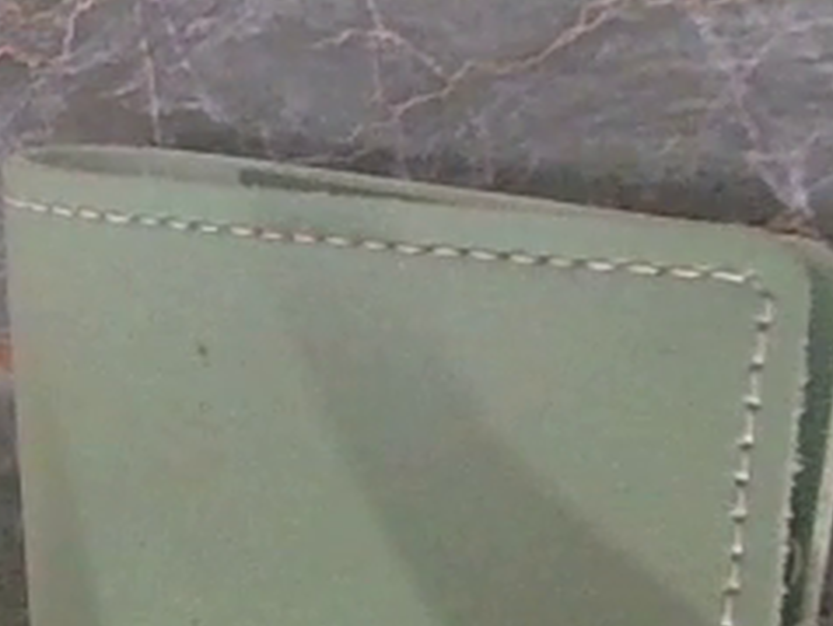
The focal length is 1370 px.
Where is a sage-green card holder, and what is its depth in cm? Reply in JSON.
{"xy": [404, 466], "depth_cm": 11.5}
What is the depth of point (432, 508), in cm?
11.5
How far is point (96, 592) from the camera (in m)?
0.13
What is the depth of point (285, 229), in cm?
11.4
